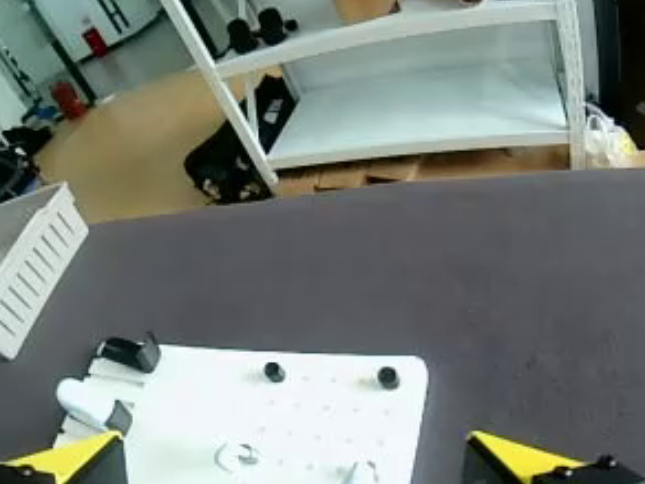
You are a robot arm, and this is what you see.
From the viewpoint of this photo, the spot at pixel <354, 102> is 183 centimetres away.
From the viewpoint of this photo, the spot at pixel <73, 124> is 398 centimetres away.
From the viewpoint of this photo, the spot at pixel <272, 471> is 26 centimetres away.
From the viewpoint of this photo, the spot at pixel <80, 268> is 53 centimetres away.
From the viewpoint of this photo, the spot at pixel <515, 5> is 106 centimetres away.
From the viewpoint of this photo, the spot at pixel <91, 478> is 8 centimetres away.
